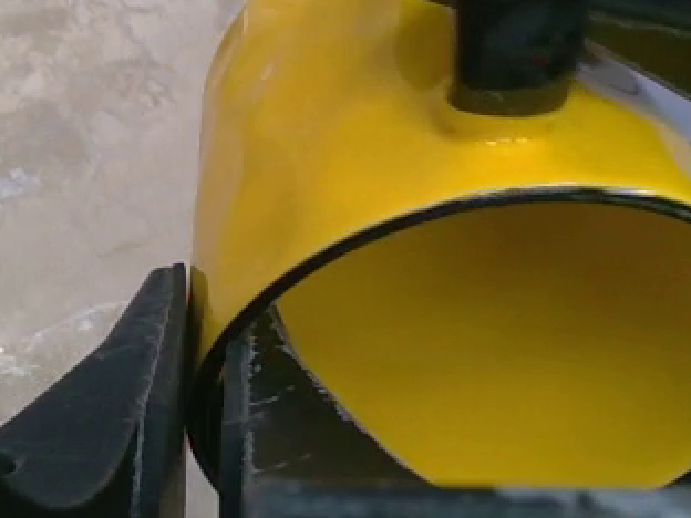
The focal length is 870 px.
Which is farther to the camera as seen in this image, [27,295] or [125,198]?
[125,198]

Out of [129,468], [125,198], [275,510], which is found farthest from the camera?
[125,198]

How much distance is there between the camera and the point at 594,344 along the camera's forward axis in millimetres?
160

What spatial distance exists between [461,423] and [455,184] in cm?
7.4

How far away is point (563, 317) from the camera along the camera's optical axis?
163mm

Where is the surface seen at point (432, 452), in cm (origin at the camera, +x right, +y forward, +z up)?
(1.5, 16.4, -3.5)

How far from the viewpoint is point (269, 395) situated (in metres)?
0.10

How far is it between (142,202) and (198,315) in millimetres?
269

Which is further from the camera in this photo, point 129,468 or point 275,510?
point 129,468

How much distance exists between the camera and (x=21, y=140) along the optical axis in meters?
0.36

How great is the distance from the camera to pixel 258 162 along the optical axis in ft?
0.41

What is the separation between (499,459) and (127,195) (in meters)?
0.26

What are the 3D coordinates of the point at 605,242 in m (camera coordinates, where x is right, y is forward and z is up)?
(0.045, 0.157, 0.003)

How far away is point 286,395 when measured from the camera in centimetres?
9.6

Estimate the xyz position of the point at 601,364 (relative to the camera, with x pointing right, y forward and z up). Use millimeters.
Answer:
(44, 159, -18)

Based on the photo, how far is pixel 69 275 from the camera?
345 millimetres

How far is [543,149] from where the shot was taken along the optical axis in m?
0.11

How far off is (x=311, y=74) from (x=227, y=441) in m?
0.07

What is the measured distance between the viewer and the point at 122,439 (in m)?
0.08

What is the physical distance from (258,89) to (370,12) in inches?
0.88

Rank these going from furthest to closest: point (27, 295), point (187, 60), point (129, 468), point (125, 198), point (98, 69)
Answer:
1. point (187, 60)
2. point (98, 69)
3. point (125, 198)
4. point (27, 295)
5. point (129, 468)

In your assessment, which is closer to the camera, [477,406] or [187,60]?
[477,406]

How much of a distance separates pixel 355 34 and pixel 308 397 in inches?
2.42
